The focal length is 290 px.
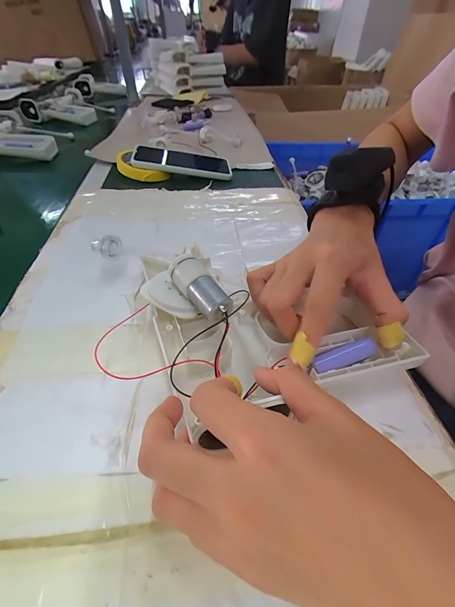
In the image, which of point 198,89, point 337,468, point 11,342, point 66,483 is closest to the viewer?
point 337,468

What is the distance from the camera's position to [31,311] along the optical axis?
0.263 m

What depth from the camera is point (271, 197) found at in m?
0.459

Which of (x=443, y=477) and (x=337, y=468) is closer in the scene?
(x=337, y=468)

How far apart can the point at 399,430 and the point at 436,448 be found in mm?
23

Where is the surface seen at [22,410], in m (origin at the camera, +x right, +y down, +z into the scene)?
(-0.138, 0.072, 0.196)

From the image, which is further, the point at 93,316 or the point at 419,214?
the point at 419,214

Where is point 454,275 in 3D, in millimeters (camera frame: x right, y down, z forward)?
(281, -35, 360)

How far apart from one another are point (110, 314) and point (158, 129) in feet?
2.065

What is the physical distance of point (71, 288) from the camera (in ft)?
0.942

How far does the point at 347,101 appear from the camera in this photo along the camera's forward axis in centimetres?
122.0

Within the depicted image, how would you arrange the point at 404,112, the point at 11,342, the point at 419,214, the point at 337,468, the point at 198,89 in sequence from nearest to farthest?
the point at 337,468
the point at 11,342
the point at 404,112
the point at 419,214
the point at 198,89

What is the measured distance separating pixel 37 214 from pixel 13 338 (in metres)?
0.767

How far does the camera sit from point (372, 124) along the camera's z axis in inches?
45.33

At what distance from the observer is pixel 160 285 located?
0.237 metres

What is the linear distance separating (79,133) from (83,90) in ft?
1.480

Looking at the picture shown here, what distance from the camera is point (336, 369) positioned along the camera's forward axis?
20.3 centimetres

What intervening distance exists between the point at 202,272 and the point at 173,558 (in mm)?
171

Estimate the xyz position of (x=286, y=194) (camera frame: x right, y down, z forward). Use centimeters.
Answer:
(9.4, -17.4, 46.5)

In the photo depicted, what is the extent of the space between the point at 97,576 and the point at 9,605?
37 millimetres

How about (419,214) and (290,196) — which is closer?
(290,196)

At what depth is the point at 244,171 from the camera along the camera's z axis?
1.734 feet

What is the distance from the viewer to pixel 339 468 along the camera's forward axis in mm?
103
